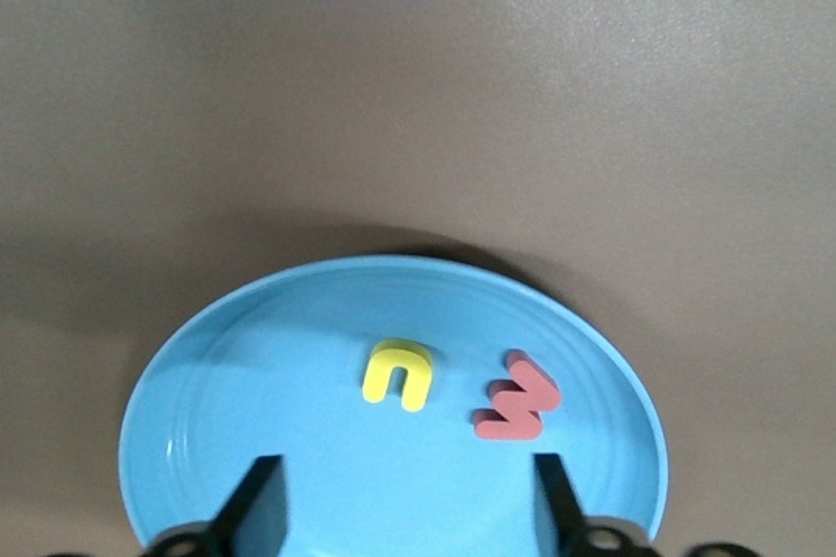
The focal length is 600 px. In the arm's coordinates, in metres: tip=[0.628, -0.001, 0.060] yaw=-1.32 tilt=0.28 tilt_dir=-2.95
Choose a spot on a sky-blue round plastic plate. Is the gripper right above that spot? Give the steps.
Sky-blue round plastic plate: at (411, 529)
Where the gripper would land: (418, 369)
Error right in the image ≈ -0.005 m
Error up in the image ≈ -0.084 m
Image right, in the arm's axes = (cos(yaw), sin(yaw)) = (cos(-1.32), sin(-1.32)) = (0.248, -0.969)
Image up, in the arm's axes = (-sin(yaw), cos(yaw)) = (0.969, 0.248)
Move = error right · image right + error up · image up = -0.005 · (0.248, -0.969) + (-0.084) · (0.969, 0.248) = (-0.083, -0.016) m
Target = tip + move = (0.628, -0.001) + (-0.083, -0.016) = (0.545, -0.017) m
Distance to move = √((-0.083)² + (-0.016)²) = 0.085 m
Lined up (within 0.02 m)? 0.085 ≥ 0.02, so no
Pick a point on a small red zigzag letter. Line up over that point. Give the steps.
Small red zigzag letter: at (530, 394)
Where the gripper would land: (418, 369)
Error right in the image ≈ 0.040 m
Error up in the image ≈ -0.011 m
Image right, in the arm's axes = (cos(yaw), sin(yaw)) = (cos(-1.32), sin(-1.32)) = (0.248, -0.969)
Image up, in the arm's axes = (-sin(yaw), cos(yaw)) = (0.969, 0.248)
Move = error right · image right + error up · image up = 0.040 · (0.248, -0.969) + (-0.011) · (0.969, 0.248) = (-0.001, -0.041) m
Target = tip + move = (0.628, -0.001) + (-0.001, -0.041) = (0.627, -0.042) m
Distance to move = √((-0.001)² + (-0.041)²) = 0.041 m
Lined up already (within 0.02 m)? 0.041 ≥ 0.02, so no
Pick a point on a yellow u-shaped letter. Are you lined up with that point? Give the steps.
Yellow u-shaped letter: at (394, 353)
Where the gripper would land: (418, 369)
Error right in the image ≈ -0.008 m
Error up in the image ≈ 0.006 m
Image right, in the arm's axes = (cos(yaw), sin(yaw)) = (cos(-1.32), sin(-1.32)) = (0.248, -0.969)
Image up, in the arm's axes = (-sin(yaw), cos(yaw)) = (0.969, 0.248)
Move = error right · image right + error up · image up = -0.008 · (0.248, -0.969) + 0.006 · (0.969, 0.248) = (0.004, 0.009) m
Target = tip + move = (0.628, -0.001) + (0.004, 0.009) = (0.632, 0.008) m
Distance to move = √(0.004² + 0.009²) = 0.010 m
Lined up (within 0.02 m)? 0.010 < 0.02, so yes
